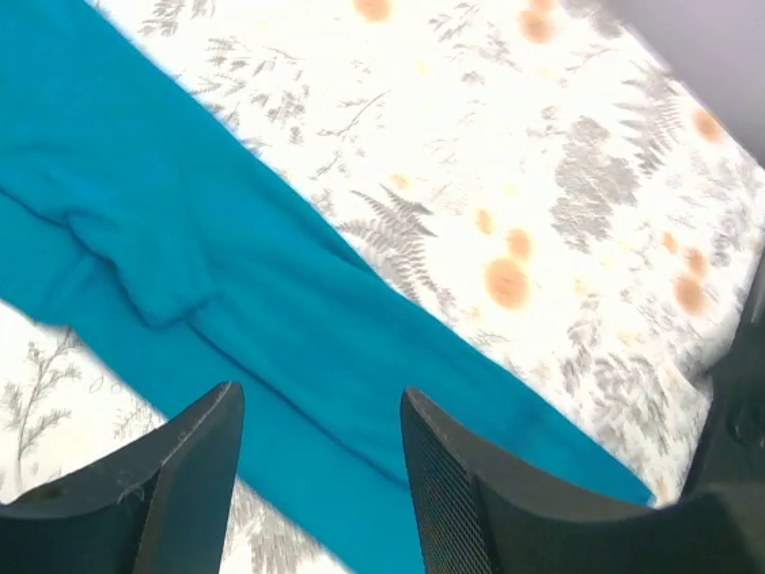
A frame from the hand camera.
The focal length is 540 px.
Robot, how far forward along the tool axis is the teal cloth @ [68, 177] from your fingertips?
approximately 18.5 cm

Give the horizontal offset in the image from the fingertips to the teal cloth @ [68, 177].
left by 14.9 cm

